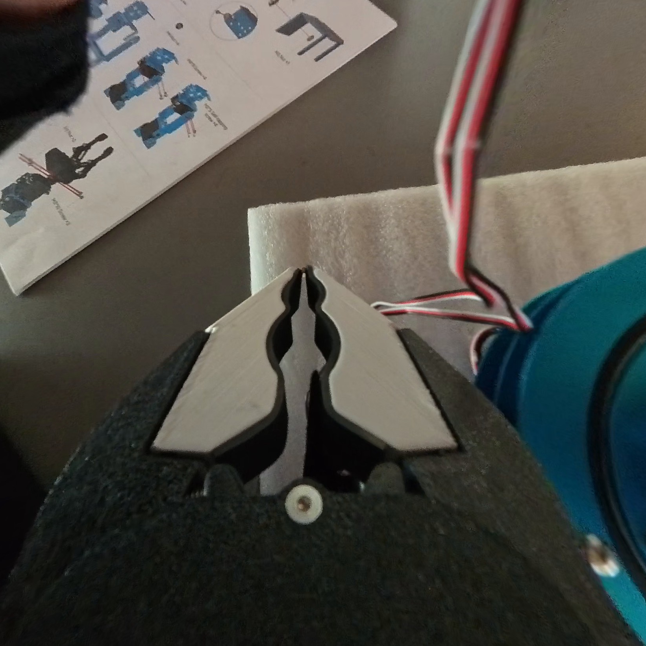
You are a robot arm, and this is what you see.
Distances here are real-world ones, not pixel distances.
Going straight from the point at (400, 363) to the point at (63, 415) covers seventeen centimetres.
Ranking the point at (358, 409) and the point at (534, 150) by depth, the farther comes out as the point at (534, 150).
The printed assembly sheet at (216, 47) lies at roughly twenty centimetres from the camera.
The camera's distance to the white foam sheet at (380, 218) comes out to seventeen centimetres.
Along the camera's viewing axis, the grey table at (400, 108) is eighteen centimetres out.
